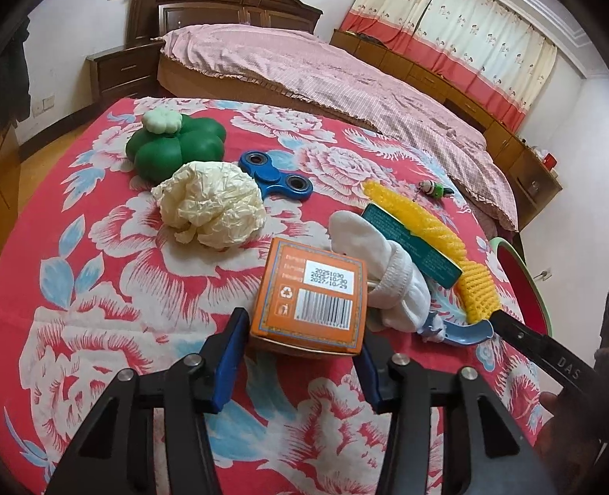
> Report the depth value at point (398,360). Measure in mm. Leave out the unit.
73
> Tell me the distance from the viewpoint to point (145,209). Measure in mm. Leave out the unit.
147
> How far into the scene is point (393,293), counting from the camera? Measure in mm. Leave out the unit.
129
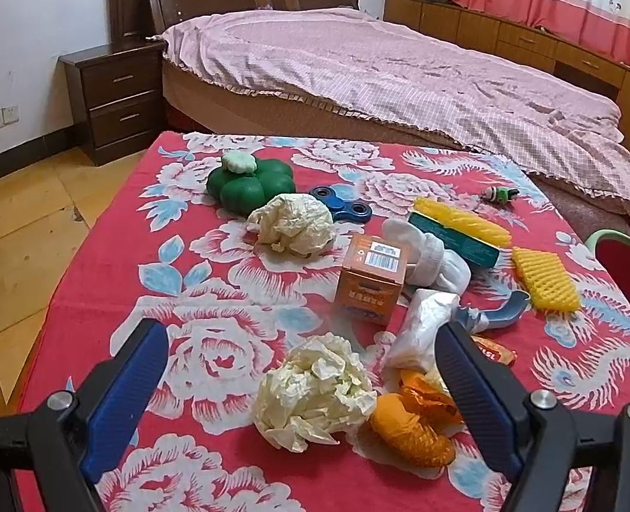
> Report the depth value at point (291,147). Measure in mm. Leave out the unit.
495
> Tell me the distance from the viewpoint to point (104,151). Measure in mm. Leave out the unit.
1452
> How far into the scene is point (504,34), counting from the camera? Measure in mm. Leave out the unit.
2365
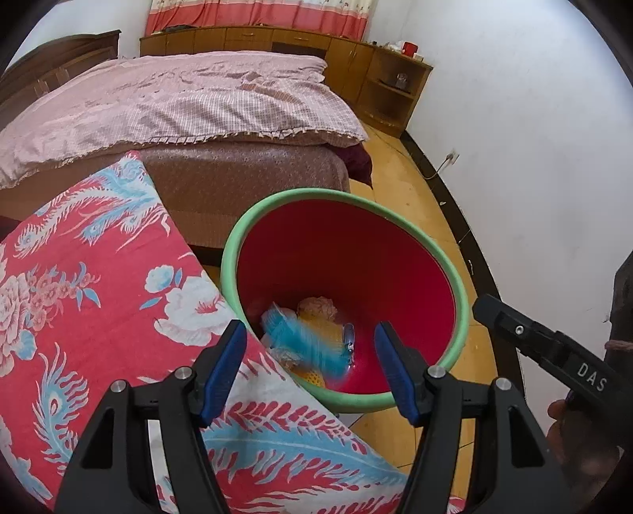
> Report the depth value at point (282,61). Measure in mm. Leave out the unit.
1066
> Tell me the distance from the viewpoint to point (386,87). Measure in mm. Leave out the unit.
1702
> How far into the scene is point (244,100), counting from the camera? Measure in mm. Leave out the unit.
461
